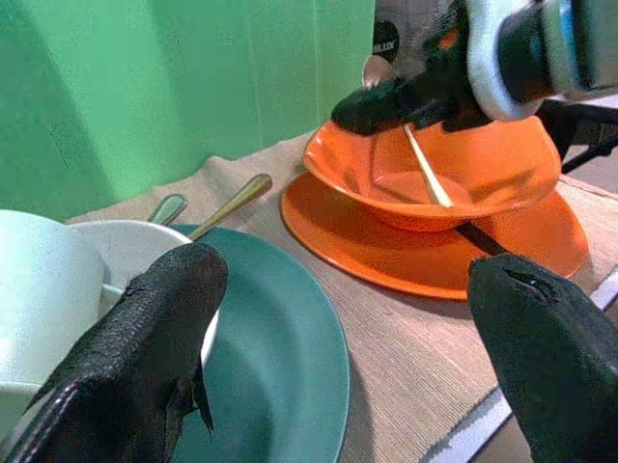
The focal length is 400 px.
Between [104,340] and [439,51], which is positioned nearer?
[104,340]

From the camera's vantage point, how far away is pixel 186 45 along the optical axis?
31.7 cm

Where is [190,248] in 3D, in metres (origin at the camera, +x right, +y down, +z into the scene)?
(-0.028, 0.003, 0.091)

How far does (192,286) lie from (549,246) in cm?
26.1

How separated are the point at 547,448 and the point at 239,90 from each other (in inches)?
14.07

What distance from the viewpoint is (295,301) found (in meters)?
0.218

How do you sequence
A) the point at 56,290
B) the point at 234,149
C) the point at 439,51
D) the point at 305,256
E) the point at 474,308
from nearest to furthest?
1. the point at 474,308
2. the point at 56,290
3. the point at 439,51
4. the point at 305,256
5. the point at 234,149

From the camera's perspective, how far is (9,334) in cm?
13.2

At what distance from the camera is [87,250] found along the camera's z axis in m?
0.180

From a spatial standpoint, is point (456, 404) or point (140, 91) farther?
point (140, 91)

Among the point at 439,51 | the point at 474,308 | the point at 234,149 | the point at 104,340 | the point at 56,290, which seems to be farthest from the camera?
the point at 234,149

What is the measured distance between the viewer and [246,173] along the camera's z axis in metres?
0.367

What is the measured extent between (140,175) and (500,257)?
32.4cm

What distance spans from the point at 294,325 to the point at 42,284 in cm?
11.6

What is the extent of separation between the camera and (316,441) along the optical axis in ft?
0.535

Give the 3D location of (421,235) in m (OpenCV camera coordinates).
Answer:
(0.080, 0.001, 0.286)

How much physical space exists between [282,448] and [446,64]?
204mm

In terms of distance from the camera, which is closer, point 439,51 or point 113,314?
point 113,314

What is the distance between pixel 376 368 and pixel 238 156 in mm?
265

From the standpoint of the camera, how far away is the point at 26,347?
13.3cm

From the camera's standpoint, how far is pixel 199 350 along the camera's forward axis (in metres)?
0.086

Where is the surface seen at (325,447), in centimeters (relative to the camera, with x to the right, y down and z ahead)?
(0.6, 8.6, 15.9)

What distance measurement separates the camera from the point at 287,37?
367mm
